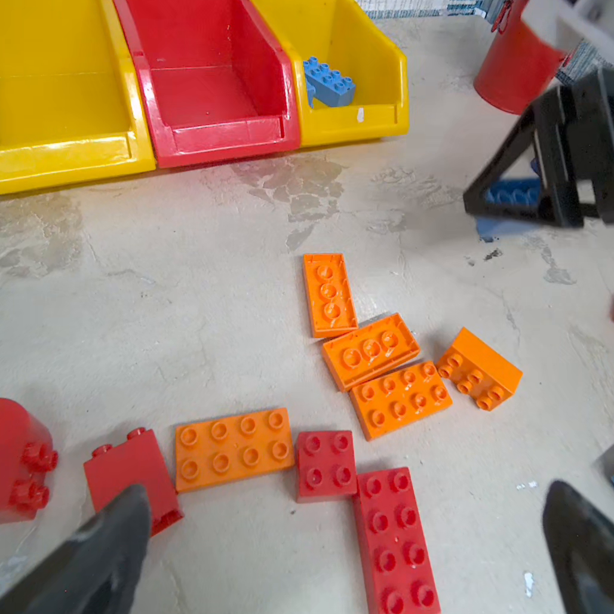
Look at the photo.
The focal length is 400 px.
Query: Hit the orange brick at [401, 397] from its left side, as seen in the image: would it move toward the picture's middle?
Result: No
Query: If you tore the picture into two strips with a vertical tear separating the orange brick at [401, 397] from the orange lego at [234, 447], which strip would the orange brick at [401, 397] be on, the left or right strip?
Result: Right
